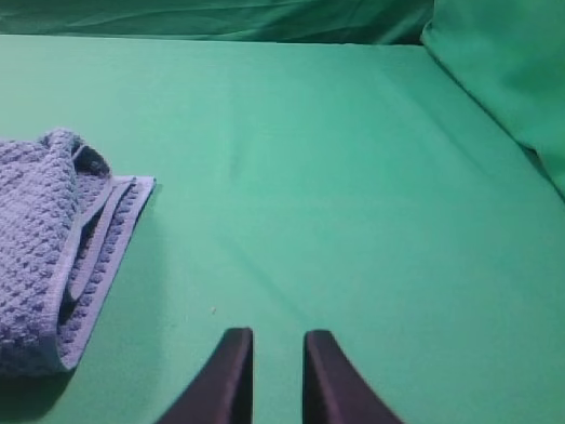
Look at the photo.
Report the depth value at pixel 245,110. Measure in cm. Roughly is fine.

Looks like 56 cm.

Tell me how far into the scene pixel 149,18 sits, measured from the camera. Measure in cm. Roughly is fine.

79 cm or so.

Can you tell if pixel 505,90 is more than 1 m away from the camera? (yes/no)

no

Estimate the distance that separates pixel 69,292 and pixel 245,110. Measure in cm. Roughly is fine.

27 cm or so.

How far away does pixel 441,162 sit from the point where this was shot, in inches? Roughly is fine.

Roughly 20 in.

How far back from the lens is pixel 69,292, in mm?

The camera is 332 mm from pixel 69,292.

